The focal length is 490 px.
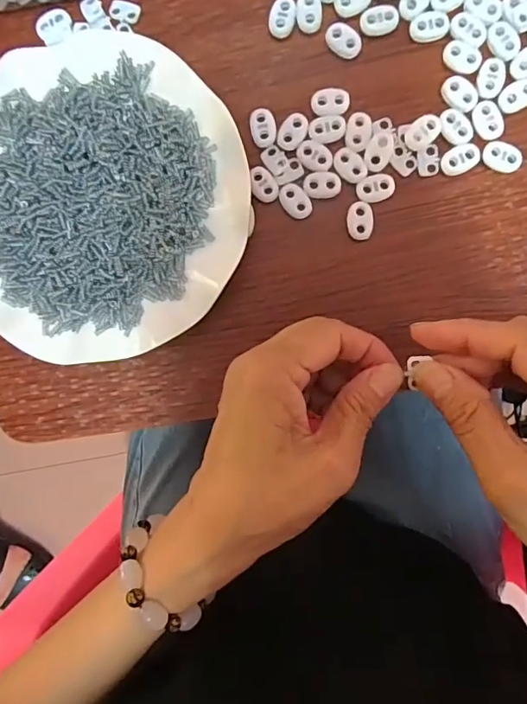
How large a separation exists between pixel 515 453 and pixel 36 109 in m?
0.315

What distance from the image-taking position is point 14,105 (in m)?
0.293

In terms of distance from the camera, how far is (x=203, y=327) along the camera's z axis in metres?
0.316

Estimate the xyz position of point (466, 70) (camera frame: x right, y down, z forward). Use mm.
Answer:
(120, -166, 290)

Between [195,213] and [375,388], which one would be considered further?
[195,213]

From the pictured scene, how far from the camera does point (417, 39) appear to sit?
29.3 centimetres

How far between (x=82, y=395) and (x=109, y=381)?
0.066 ft

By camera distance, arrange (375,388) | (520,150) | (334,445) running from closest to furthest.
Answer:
(334,445)
(375,388)
(520,150)

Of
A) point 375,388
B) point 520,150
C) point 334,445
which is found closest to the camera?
point 334,445

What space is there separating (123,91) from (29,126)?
59 millimetres

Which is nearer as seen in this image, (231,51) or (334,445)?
(334,445)

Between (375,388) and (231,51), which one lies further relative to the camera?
(231,51)

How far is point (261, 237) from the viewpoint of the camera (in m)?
0.306

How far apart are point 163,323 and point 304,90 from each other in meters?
0.166

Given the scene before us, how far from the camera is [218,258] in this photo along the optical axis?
29.2 cm

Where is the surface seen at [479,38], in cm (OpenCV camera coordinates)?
(12.7, -18.4, 28.8)

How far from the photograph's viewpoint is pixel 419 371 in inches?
8.91

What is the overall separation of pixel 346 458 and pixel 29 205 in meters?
0.237

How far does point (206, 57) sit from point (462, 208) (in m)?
0.184

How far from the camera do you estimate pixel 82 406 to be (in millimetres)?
320

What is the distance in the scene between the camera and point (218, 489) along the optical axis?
0.688 feet

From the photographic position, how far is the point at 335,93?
296mm

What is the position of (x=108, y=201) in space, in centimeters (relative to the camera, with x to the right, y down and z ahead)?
(-9.4, -9.0, 29.6)
